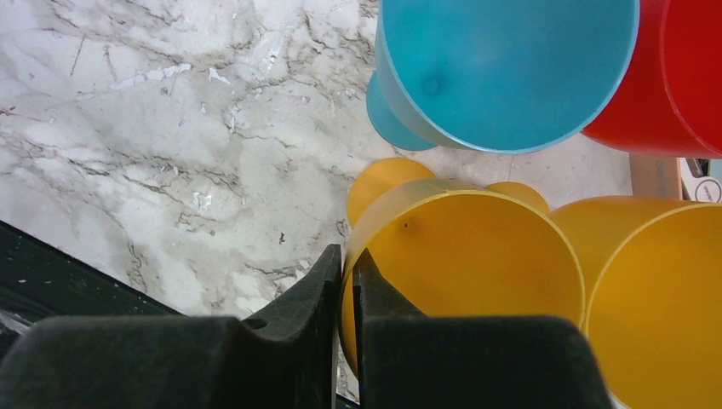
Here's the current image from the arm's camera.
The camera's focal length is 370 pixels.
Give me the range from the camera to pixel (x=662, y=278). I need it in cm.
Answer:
17.2 cm
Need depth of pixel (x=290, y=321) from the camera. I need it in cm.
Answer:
7.5 cm
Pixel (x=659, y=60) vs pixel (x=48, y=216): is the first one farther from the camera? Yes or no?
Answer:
No
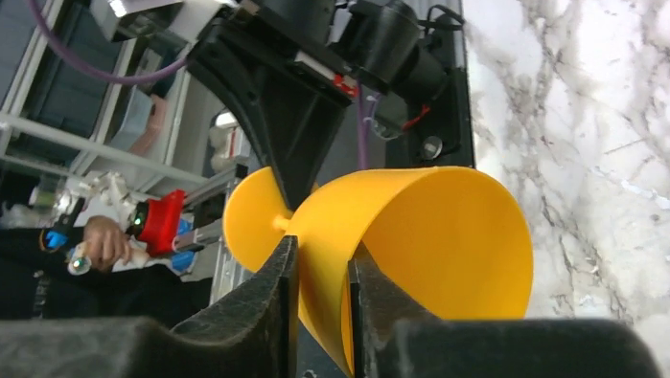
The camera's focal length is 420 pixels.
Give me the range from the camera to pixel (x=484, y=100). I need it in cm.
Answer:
46.1 cm
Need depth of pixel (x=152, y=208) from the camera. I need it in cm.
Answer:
101.6 cm
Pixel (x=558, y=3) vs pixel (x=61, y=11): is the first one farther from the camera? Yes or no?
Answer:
No
